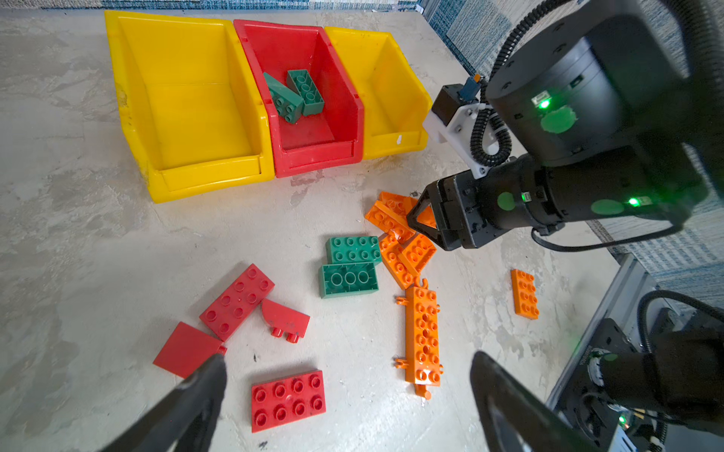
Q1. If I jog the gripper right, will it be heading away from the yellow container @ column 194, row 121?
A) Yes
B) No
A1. A)

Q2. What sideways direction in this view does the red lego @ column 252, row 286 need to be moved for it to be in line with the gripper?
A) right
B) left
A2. A)

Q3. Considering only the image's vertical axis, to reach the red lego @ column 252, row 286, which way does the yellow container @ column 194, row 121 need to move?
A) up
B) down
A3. B)

